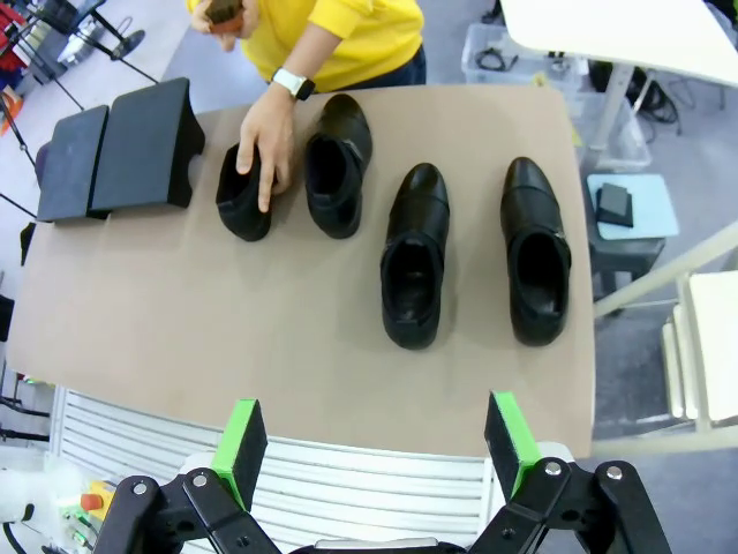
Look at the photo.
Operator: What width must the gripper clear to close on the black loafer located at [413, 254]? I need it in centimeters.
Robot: 7.0 centimeters.
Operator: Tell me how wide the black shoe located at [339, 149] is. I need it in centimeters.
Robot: 8.7 centimeters.
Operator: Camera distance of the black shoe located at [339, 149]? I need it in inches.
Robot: 23.6 inches.
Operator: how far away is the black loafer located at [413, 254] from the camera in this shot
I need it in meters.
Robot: 0.545 meters.
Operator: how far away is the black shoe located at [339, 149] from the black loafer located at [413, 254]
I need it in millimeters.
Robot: 198 millimeters.
